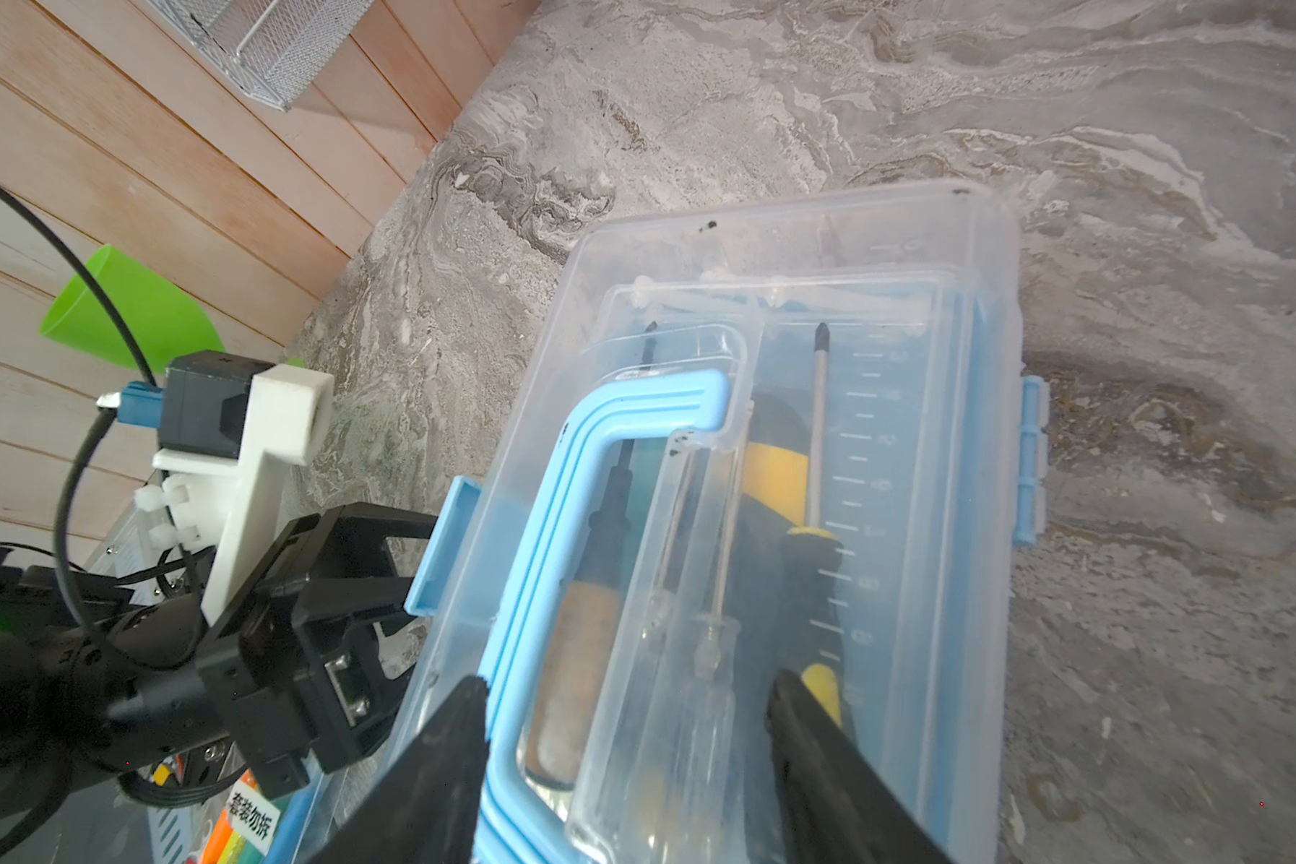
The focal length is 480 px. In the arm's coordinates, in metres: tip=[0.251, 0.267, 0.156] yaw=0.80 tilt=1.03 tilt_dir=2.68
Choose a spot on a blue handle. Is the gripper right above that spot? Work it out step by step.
Blue handle: pixel (588, 464)
Going straight down, the gripper lands at: (770, 698)
Offset right in the image ≈ -0.021 m
Offset up in the image ≈ 0.059 m
Image right, in the arm's axes = (cos(yaw), sin(yaw)) = (cos(0.80), sin(0.80)) = (0.697, 0.717)
Image up, in the arm's axes = (-sin(yaw), cos(yaw)) = (-0.717, 0.697)
Move = offset right * image right + offset up * image up = -0.021 * (0.697, 0.717) + 0.059 * (-0.717, 0.697) = (-0.057, 0.026) m
New position = tip + move = (0.251, 0.267) + (-0.057, 0.026) = (0.194, 0.293) m
Length of the move = sqrt((-0.057)^2 + 0.026^2) = 0.063 m
Lined up (within 0.02 m)? 0.063 >= 0.02, so no
